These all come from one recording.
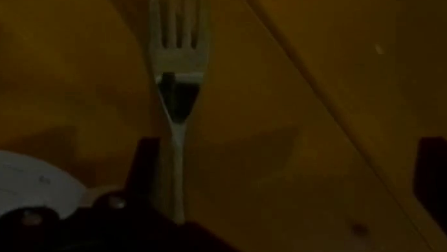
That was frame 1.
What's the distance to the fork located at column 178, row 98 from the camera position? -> The depth is 18.7 cm.
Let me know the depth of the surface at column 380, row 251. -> Estimated at 25.5 cm.
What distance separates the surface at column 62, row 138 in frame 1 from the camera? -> Close to 20.3 cm.
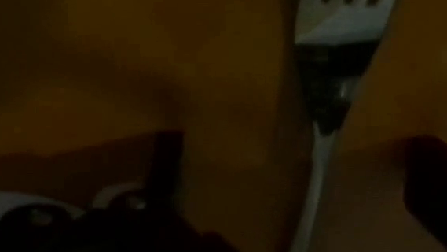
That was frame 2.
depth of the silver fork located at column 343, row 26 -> 13.6 cm from the camera.
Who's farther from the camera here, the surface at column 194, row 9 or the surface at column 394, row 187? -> Looks like the surface at column 394, row 187.
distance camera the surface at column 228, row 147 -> Looks like 16.3 cm.
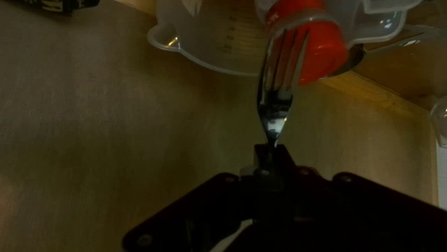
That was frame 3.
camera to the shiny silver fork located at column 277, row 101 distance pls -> Estimated at 15.7 cm.
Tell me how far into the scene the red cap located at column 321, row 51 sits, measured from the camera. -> Roughly 15.8 cm.
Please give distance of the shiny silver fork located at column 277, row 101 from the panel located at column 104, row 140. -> They're about 16.1 cm apart.
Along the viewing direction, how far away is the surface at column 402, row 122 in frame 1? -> Somewhere near 20.7 cm.
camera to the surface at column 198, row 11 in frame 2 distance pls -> Looks like 13.6 cm.
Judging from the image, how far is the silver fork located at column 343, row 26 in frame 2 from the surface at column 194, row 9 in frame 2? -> That's roughly 3.5 cm.
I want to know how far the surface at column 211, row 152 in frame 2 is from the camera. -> Close to 16.4 cm.
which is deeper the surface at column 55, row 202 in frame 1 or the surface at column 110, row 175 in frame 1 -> The surface at column 110, row 175 in frame 1 sits farther back.
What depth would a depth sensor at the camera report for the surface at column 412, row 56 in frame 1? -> Approximately 18.9 cm.
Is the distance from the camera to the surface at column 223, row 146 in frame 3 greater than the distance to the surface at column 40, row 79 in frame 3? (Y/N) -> Y
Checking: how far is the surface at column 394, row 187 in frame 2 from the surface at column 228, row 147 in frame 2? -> They're about 5.2 cm apart.
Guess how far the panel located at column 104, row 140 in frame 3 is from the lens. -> Close to 23.0 cm.
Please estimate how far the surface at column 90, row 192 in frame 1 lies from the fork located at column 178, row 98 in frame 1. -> I'd say 6.2 cm.
